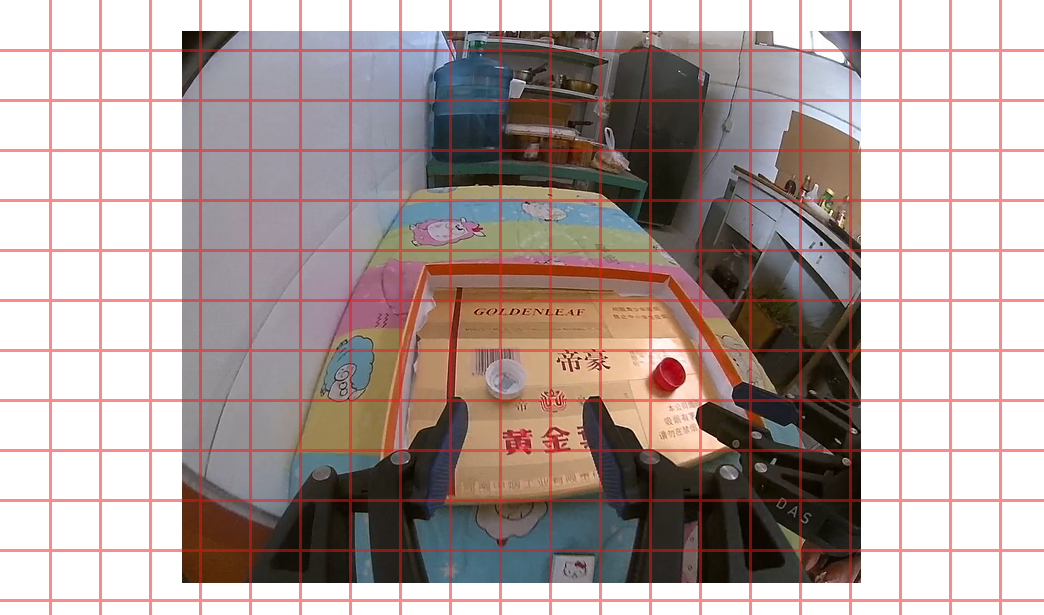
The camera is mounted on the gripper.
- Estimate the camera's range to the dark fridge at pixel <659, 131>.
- approx. 60.5 inches
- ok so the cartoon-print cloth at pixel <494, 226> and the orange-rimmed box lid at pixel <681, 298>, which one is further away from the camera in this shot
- the cartoon-print cloth
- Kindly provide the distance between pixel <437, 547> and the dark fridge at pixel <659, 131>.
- approx. 89.0 inches
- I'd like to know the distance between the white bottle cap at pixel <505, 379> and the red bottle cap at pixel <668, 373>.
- approx. 5.8 inches
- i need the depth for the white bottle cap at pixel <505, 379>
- approx. 8.2 inches
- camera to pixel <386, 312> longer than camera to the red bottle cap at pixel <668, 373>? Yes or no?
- yes
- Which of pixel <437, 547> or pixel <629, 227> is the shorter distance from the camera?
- pixel <437, 547>
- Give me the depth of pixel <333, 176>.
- approx. 9.4 inches
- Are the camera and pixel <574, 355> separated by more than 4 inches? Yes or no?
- yes
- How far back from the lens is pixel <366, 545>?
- approx. 4.2 inches
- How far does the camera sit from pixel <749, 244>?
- approx. 43.1 inches
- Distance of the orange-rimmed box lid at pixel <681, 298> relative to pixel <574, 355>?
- approx. 6.7 inches
